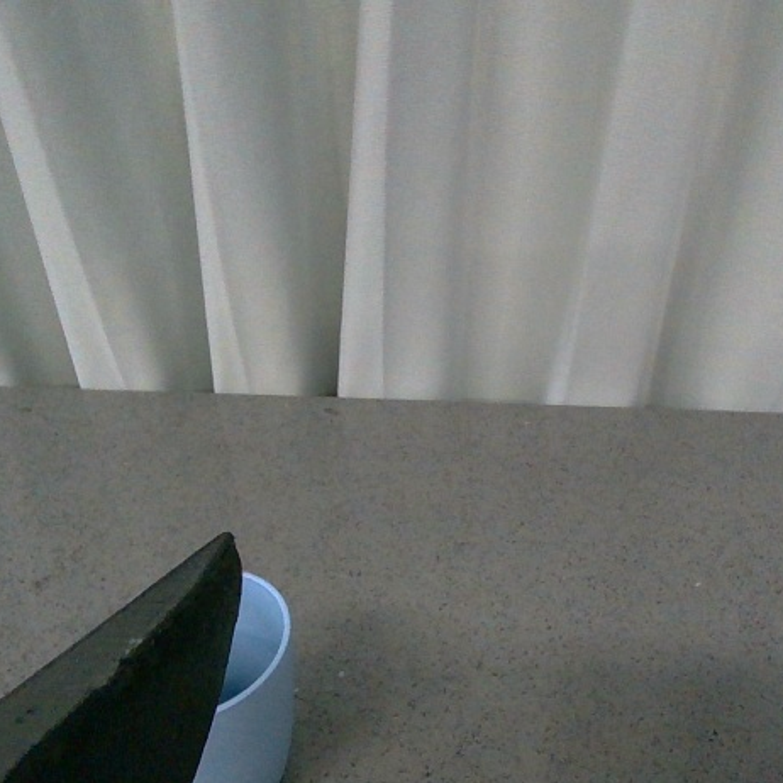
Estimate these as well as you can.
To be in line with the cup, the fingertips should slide 4 inches left.
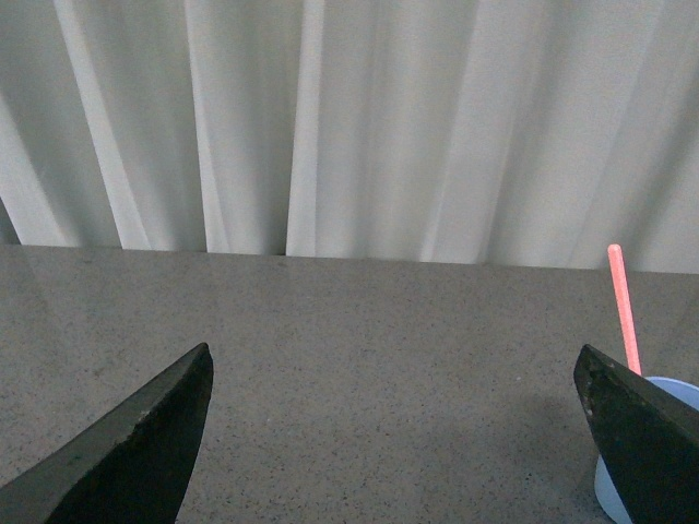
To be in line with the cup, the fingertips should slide 10 inches right.
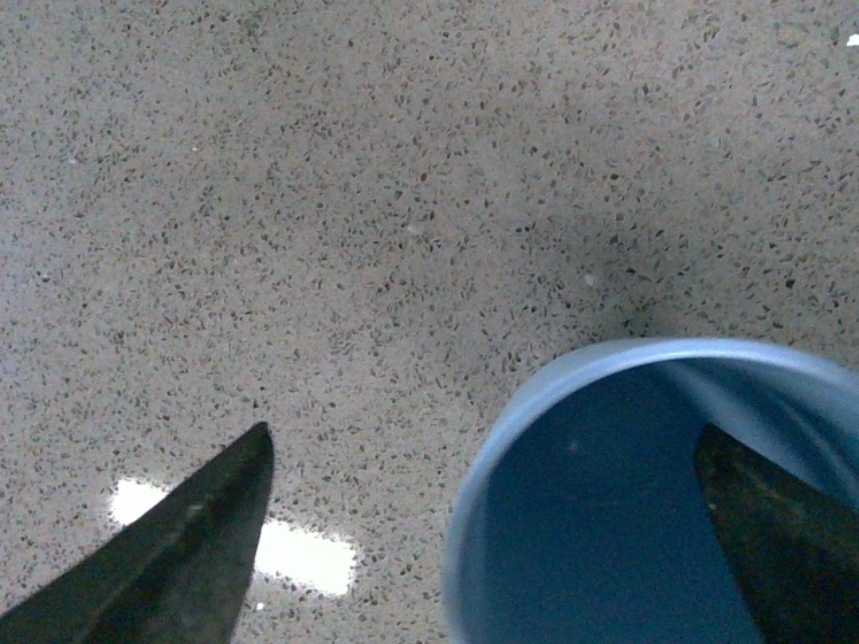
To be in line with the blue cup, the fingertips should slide 2 inches right.
